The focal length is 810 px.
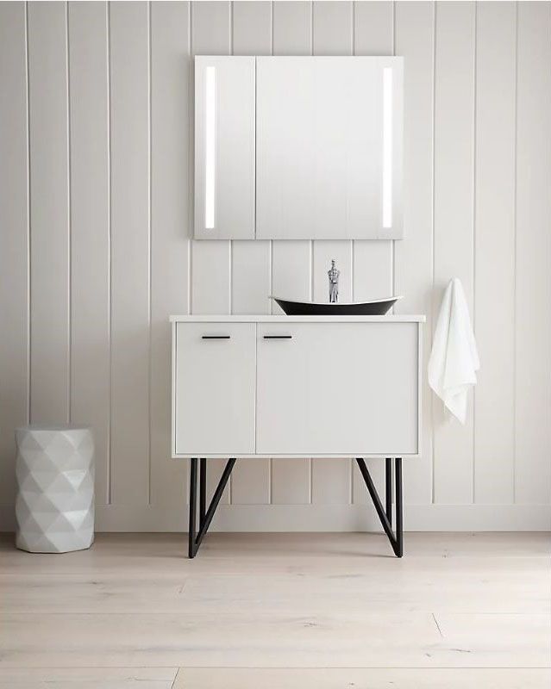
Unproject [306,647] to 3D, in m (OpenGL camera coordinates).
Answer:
(0.07, -0.67, -1.80)

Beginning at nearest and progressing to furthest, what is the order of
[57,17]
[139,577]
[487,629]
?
[487,629]
[139,577]
[57,17]

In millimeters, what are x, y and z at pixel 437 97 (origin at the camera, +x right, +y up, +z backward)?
(590, 899, -2947)

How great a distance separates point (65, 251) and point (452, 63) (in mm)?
1566

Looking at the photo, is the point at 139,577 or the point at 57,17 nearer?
the point at 139,577

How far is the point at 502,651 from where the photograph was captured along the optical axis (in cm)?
179

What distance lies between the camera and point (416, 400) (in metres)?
2.56

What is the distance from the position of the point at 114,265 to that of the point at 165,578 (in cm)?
117

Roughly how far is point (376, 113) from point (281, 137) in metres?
0.35

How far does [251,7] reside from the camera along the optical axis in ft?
9.60

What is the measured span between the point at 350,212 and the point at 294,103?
1.44 feet

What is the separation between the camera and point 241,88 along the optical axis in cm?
290

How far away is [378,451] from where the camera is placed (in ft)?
8.38

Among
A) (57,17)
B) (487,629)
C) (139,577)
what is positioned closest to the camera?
(487,629)

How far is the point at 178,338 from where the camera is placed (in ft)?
8.35

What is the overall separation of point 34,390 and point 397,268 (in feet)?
4.60

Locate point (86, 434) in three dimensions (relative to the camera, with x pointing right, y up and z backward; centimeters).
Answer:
(-63, -30, -270)

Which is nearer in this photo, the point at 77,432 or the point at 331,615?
the point at 331,615

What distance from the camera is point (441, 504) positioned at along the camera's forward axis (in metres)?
2.97

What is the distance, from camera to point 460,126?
2.95 metres

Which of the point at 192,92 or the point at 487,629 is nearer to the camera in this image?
the point at 487,629

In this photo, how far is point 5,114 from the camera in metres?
2.94

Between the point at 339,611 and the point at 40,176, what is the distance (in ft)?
6.13
